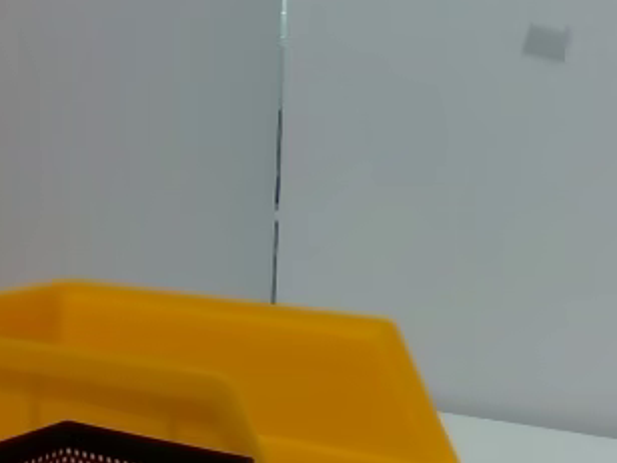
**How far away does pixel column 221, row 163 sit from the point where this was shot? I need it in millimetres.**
857 millimetres

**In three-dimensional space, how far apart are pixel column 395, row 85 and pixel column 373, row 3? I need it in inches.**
2.4 inches

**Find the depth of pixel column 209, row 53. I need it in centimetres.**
83.3 centimetres

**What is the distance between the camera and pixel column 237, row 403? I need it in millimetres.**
413 millimetres

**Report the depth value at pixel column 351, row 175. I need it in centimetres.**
90.7 centimetres

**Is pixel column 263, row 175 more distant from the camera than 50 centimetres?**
Yes

